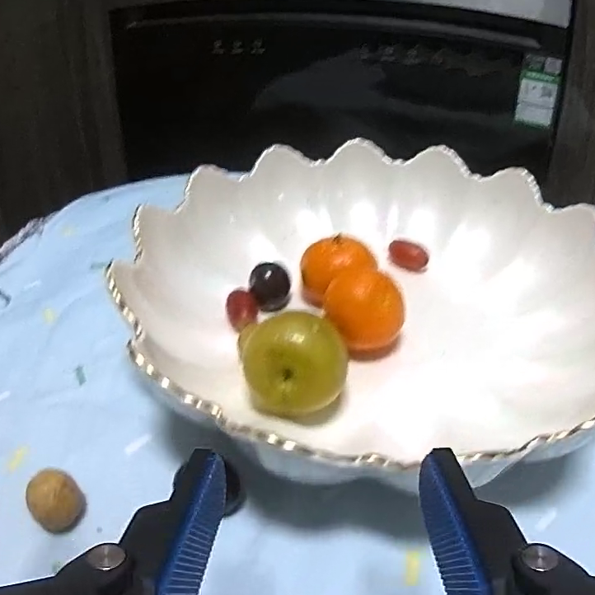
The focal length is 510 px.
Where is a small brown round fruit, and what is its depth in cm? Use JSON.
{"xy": [55, 499], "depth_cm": 18.1}
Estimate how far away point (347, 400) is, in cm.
24.6
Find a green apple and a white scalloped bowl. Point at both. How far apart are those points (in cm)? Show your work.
Green apple: at (294, 363), depth: about 21.6 cm
White scalloped bowl: at (521, 333), depth: about 28.5 cm
Difference in the image plane: about 13.0 cm
Depth difference = 28.5 - 21.6 = 6.9 cm
Straight-line distance = sqrt(difference in the image plane^2 + depth difference^2) = sqrt(13.0^2 + 6.9^2) = 14.7 cm
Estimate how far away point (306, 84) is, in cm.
56.3
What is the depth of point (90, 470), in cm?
21.3
